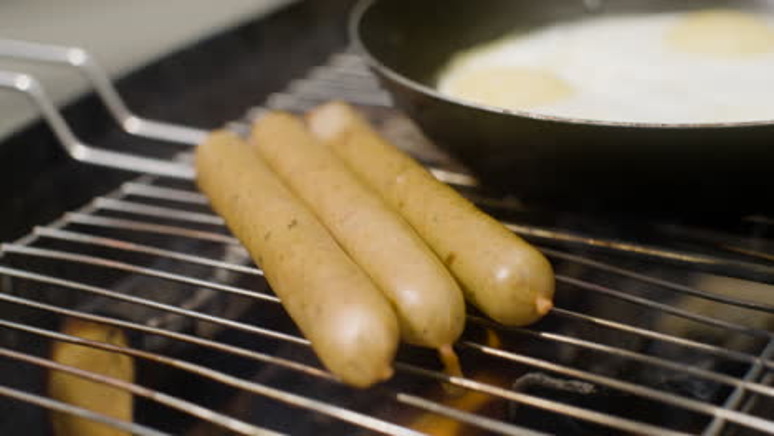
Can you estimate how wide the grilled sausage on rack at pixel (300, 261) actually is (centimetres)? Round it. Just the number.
3
